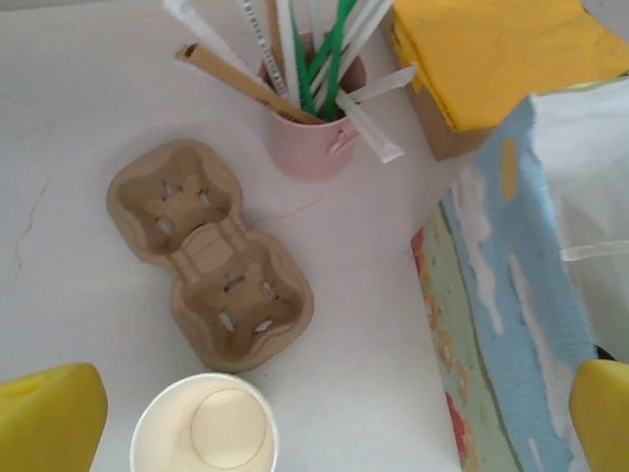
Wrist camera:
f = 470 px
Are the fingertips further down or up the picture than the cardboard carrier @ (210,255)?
Down

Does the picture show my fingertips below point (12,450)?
No

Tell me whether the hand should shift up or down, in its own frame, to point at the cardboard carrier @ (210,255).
Down

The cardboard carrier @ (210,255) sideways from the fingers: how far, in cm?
10.4 cm to the left

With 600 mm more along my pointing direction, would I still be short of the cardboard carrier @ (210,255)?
No

